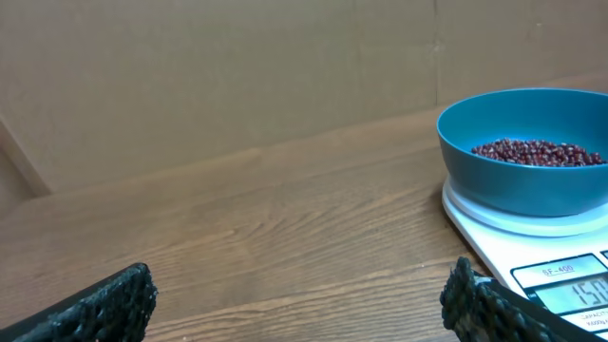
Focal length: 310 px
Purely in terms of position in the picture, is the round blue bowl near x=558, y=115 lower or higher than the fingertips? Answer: higher
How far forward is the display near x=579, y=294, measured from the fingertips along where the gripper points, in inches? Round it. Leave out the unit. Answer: 4
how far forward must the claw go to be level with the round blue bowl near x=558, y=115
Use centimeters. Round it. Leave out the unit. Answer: 25
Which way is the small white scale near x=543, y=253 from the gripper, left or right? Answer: right
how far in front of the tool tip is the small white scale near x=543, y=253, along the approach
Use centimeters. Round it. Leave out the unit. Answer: 13
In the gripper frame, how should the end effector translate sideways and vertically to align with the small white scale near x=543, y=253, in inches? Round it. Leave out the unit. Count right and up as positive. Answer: (8, -4)
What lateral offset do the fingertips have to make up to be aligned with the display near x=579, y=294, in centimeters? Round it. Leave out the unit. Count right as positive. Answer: 20
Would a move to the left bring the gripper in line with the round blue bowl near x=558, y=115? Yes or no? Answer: no
